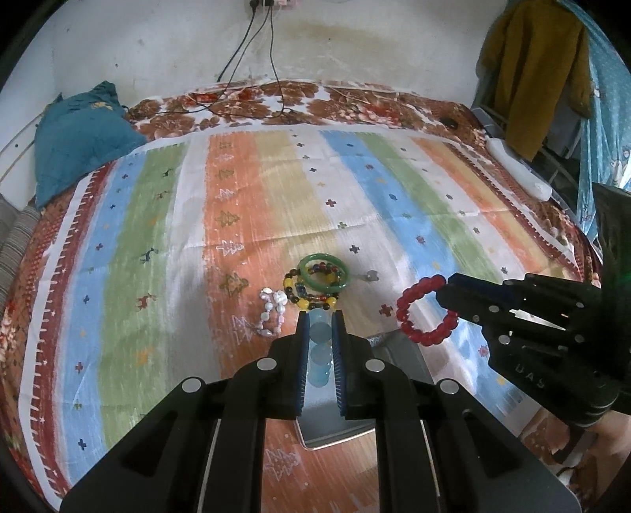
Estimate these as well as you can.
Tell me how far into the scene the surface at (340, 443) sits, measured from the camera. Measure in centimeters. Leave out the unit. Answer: 20.9
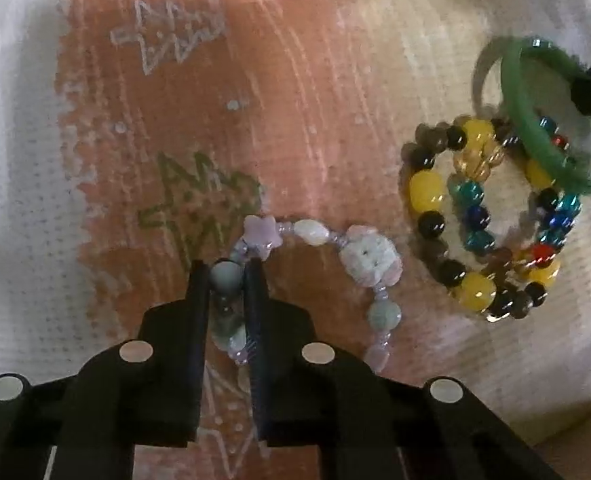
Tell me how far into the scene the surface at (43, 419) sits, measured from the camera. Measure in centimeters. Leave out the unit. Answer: 6.0
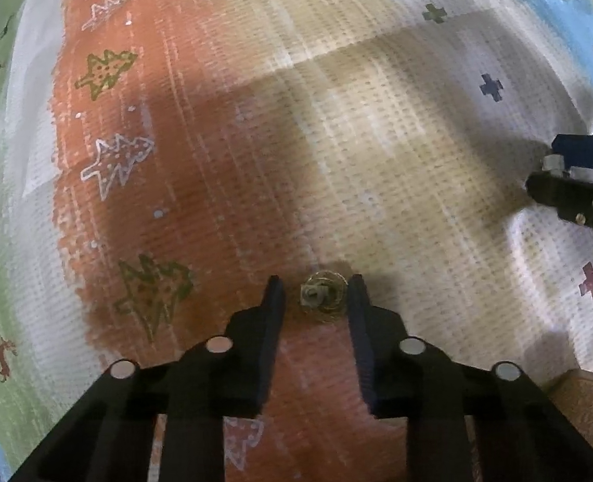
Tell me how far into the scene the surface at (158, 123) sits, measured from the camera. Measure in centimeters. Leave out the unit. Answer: 13.9
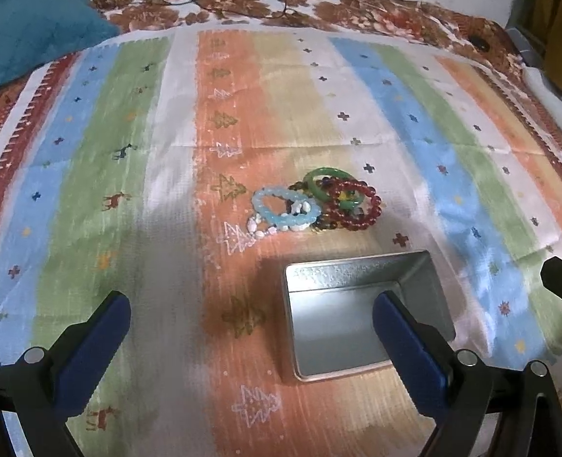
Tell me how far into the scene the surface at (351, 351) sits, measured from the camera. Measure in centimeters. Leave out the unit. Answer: 26.2
